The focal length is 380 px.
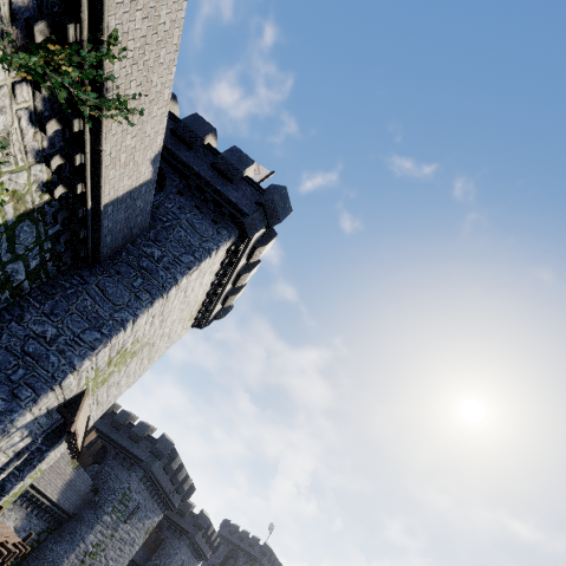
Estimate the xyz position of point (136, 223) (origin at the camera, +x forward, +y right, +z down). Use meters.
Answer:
(14.26, -5.58, -2.16)

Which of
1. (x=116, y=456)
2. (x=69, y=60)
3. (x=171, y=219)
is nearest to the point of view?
(x=69, y=60)

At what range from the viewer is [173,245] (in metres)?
15.6

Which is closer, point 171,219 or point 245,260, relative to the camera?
point 171,219

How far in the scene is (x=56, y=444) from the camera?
15.3m

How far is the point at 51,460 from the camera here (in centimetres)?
1674

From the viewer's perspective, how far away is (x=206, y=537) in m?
46.5

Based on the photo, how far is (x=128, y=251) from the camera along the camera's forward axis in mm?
14581

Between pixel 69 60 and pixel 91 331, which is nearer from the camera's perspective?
pixel 69 60

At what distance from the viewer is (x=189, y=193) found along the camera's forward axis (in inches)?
690

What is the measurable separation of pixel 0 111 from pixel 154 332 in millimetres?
10894

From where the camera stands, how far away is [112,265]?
14.0m

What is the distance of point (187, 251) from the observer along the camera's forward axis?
51.6 feet

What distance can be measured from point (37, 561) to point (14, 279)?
89.1ft

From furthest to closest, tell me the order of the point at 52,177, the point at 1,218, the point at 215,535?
1. the point at 215,535
2. the point at 52,177
3. the point at 1,218

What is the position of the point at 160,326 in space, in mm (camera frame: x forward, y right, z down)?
(17027, -5723, 2079)

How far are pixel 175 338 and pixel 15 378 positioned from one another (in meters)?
11.7

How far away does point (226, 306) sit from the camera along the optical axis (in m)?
26.5

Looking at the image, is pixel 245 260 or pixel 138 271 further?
pixel 245 260

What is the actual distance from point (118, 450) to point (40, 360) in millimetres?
26254

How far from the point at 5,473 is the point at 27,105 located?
11485 mm

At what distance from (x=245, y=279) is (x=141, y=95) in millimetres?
13962

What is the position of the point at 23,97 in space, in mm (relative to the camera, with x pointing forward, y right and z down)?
(7779, -5300, -3718)
